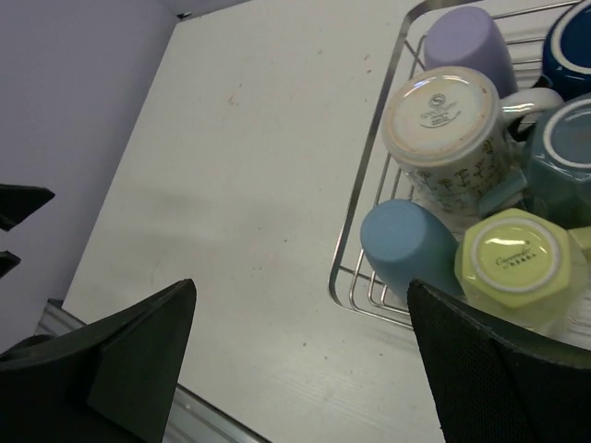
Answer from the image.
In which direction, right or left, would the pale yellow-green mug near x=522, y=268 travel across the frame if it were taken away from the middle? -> right
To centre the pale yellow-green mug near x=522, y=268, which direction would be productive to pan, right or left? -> right
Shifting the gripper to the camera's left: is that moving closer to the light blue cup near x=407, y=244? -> no
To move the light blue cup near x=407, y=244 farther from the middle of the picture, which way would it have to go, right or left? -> right
